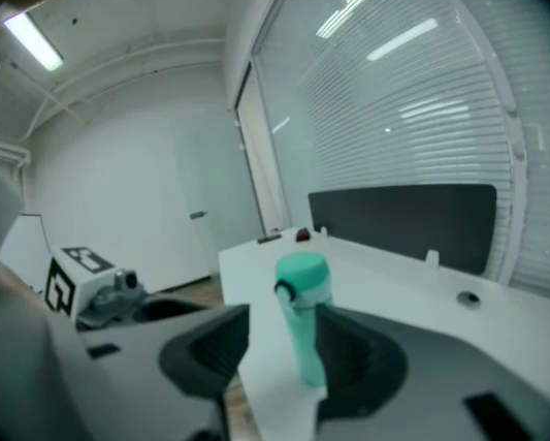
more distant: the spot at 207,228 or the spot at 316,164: The spot at 207,228.
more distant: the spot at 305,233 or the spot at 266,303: The spot at 305,233.
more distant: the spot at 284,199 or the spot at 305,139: The spot at 284,199.
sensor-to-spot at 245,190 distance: 2.092 metres.
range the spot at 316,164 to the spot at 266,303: 0.723 metres.
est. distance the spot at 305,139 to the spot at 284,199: 0.536 metres.
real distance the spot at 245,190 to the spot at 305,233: 1.423 metres.
